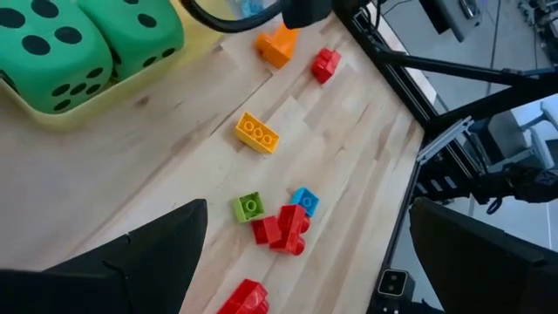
Query: If I'm facing the camera, should I look to my left or right of the die at (x=55, y=61) to find the green block at (x=247, y=204)?
Result: left
Query: When rendering a z-buffer whose values increase with distance from the camera, which has the larger value, the die at (x=55, y=61) or the blue block at (x=302, y=199)?
Result: the blue block
Query: To have a horizontal scan of the image reach the yellow block at (x=255, y=133) before the die at (x=55, y=61), should it begin at the right or left edge?
Result: right
